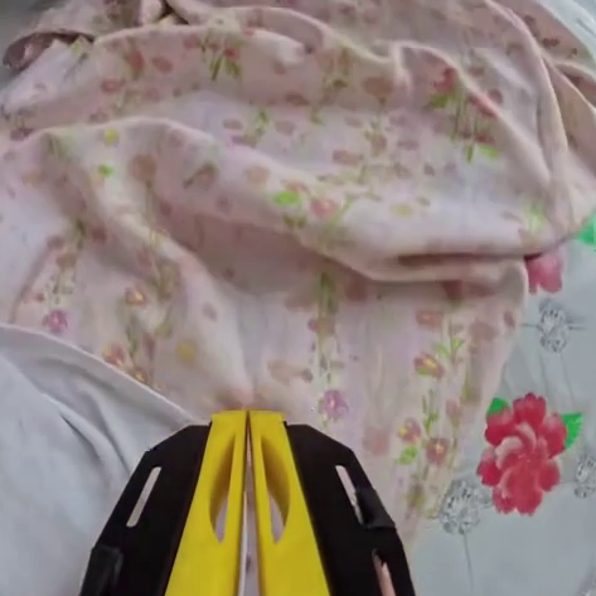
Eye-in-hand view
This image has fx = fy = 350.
Query: the depth at pixel (348, 407)? I need it in centimeters.
Result: 18.3
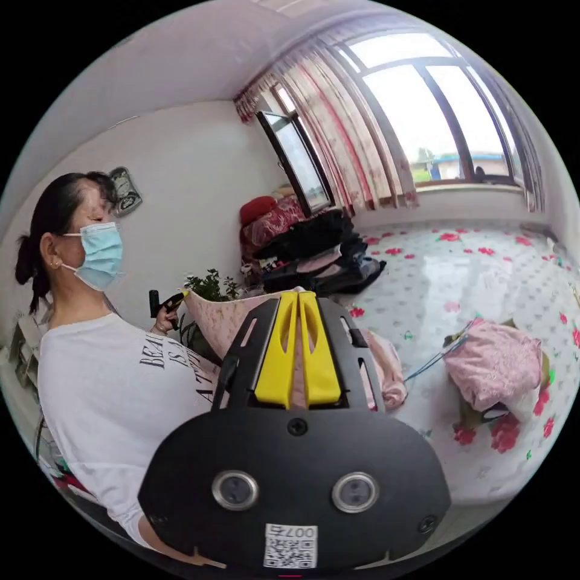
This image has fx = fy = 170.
Query: the depth at pixel (235, 185)? I need it in centimeters.
Result: 171.5
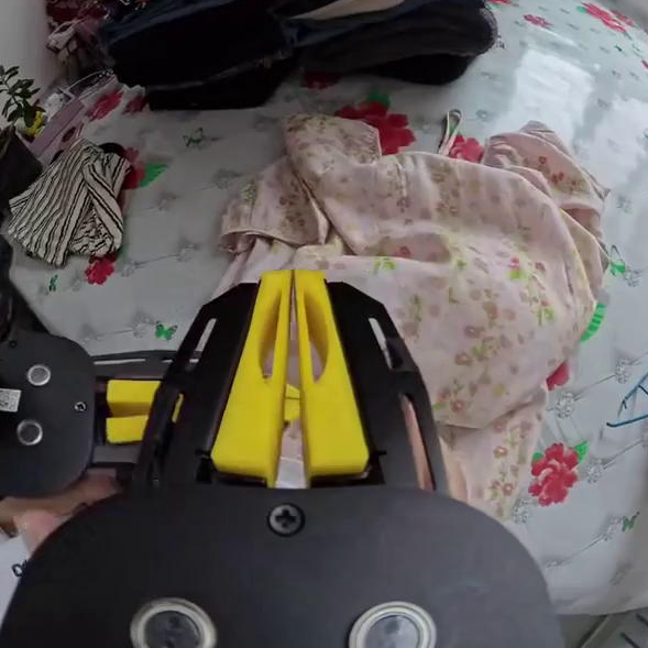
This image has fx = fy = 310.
Query: the depth at pixel (511, 448)? I need it in centimeters.
Result: 32.1
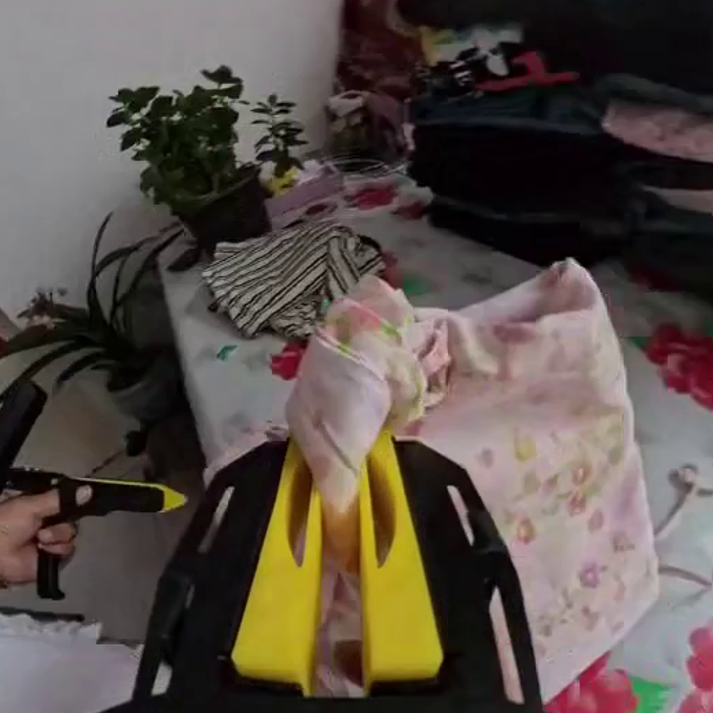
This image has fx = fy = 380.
Query: the depth at pixel (173, 121)? I need it in centimeters.
Result: 71.1
